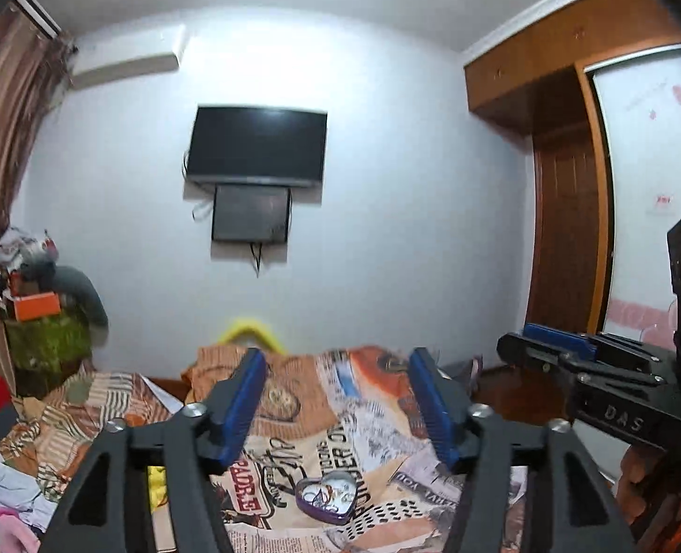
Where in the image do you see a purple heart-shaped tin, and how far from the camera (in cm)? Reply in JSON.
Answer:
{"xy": [327, 493], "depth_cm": 36.4}

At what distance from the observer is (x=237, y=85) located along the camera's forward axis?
1.313 meters

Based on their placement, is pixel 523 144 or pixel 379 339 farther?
pixel 523 144

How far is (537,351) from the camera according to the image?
13.7 cm

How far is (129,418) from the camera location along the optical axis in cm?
67.7

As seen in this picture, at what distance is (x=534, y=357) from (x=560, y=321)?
6.805 ft

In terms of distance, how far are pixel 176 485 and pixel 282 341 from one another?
5.211 feet

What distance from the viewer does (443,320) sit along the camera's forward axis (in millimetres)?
1850

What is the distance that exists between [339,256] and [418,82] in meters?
1.327

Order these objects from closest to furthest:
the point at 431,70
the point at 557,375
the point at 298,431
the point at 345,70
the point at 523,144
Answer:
the point at 557,375
the point at 298,431
the point at 345,70
the point at 431,70
the point at 523,144

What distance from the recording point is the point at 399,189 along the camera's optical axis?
164.8 cm

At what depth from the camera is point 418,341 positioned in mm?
1818

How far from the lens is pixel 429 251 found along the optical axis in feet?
5.741

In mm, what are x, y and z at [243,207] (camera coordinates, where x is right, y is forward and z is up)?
(-486, 1365, 349)

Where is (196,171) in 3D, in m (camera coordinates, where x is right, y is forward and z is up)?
(-0.735, 1.273, 0.538)

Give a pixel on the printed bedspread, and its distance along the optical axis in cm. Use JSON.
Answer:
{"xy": [290, 452], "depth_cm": 51.8}

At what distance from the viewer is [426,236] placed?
173.2cm

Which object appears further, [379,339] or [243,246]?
[379,339]

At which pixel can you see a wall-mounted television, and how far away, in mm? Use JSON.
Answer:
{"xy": [258, 146], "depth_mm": 1343}

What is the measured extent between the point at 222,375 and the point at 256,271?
34.32 inches
